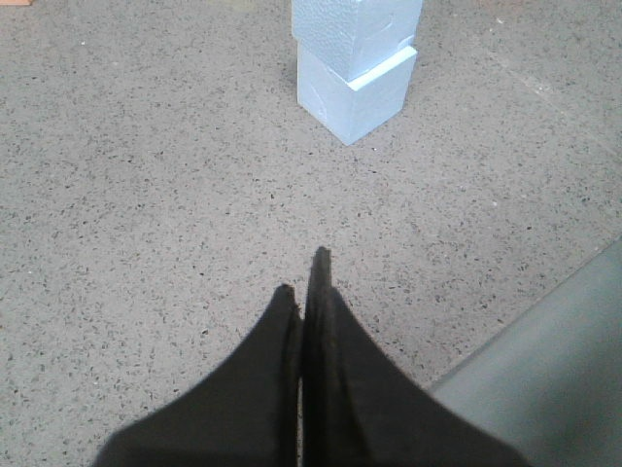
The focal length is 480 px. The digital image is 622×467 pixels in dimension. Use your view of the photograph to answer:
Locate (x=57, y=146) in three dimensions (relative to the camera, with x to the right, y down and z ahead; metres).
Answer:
(-0.187, -0.048, 0.354)

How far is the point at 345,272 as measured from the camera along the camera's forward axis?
0.305 m

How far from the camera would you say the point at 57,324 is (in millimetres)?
285

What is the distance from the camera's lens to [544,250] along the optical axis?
0.317 meters

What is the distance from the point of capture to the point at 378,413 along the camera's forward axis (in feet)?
0.217

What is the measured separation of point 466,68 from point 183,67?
0.786ft

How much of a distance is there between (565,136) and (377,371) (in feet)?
1.158

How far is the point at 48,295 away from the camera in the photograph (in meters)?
0.294

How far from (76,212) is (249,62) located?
0.603 ft

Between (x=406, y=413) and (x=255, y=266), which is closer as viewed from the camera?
(x=406, y=413)

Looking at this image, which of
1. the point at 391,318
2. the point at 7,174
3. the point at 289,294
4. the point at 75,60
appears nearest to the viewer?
the point at 289,294

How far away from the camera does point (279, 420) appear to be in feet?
0.209

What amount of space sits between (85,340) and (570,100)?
394mm

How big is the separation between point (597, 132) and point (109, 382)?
38.3 centimetres

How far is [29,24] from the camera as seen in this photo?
0.424 metres

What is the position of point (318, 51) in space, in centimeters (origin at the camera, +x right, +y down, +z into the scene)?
(0.4, -10.6, 31.7)

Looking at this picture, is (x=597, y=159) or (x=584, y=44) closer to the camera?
(x=597, y=159)

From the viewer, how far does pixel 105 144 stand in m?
0.356

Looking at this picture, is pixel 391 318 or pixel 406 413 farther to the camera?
pixel 391 318

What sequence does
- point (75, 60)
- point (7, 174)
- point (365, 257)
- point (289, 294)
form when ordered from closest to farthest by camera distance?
point (289, 294), point (365, 257), point (7, 174), point (75, 60)

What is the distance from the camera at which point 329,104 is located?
1.127 feet

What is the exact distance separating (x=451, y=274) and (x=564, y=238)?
8.4 cm

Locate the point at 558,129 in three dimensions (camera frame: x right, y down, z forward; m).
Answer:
(0.191, -0.064, 0.373)
